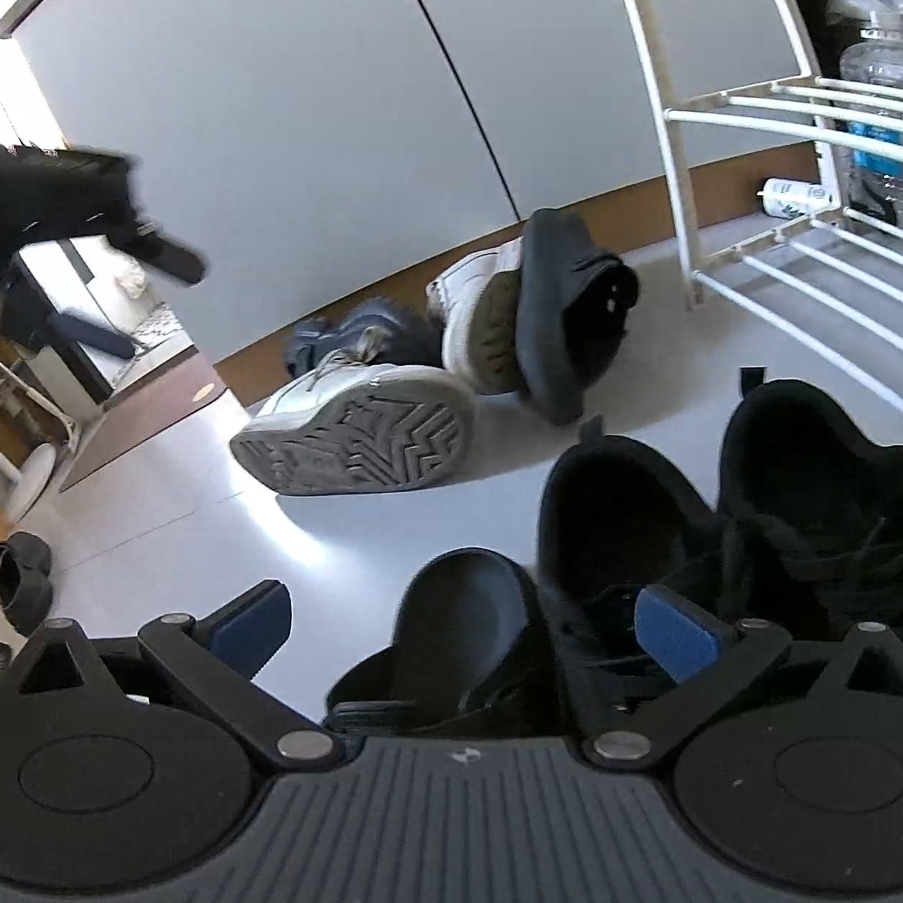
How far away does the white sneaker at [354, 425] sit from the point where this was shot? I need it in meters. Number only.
0.451
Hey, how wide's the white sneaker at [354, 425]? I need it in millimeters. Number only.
141
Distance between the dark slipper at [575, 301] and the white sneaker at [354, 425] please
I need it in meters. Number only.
0.231
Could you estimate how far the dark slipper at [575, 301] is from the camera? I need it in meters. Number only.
0.478
